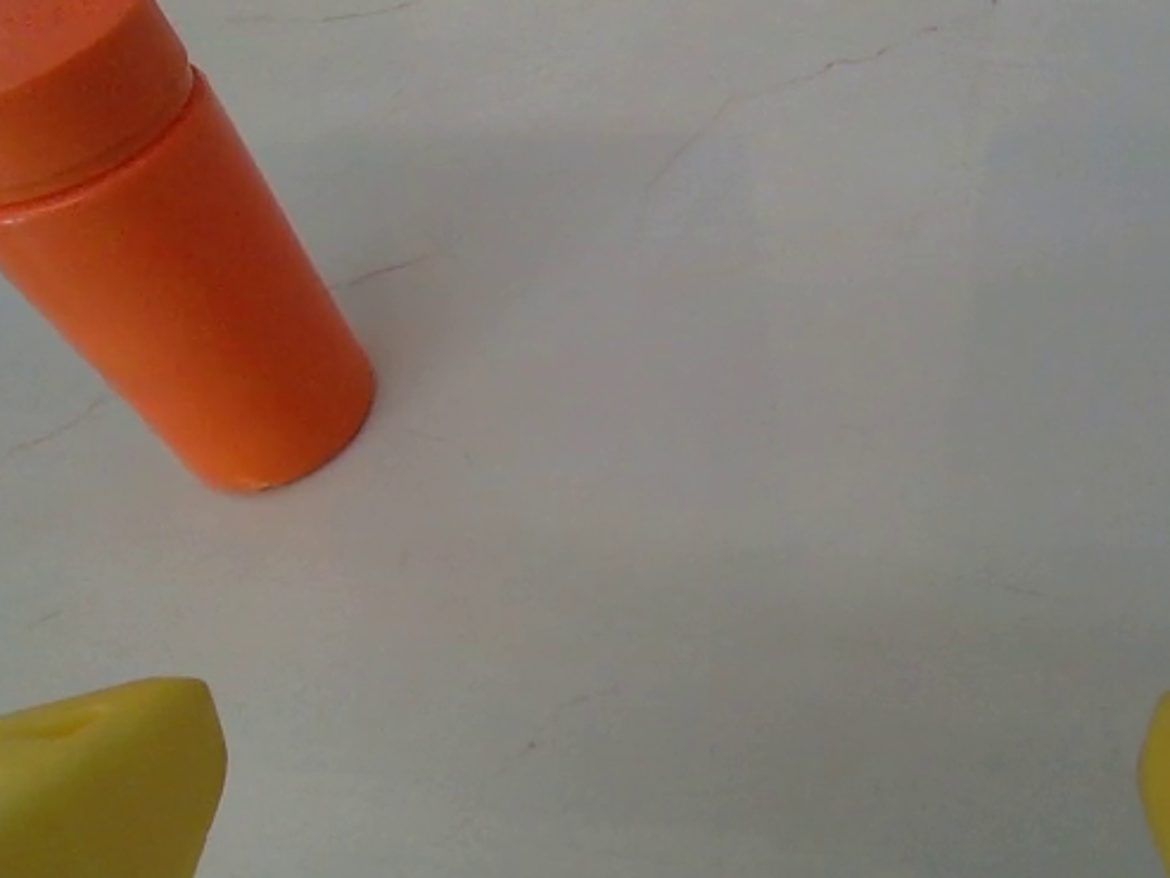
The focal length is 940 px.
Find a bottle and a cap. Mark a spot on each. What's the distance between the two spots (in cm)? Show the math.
Bottle: at (79, 148), depth ≈ 15.7 cm
Cap: at (51, 70), depth ≈ 14.9 cm
Difference across the image ≈ 1.1 cm
Depth difference = 15.7 − 14.9 = 0.8 cm
Total distance = √(difference across the image² + depth difference²) = √(1.1² + 0.8²) = 1.4 cm
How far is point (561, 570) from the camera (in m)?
0.199
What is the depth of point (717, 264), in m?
0.253
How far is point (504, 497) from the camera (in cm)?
21.4
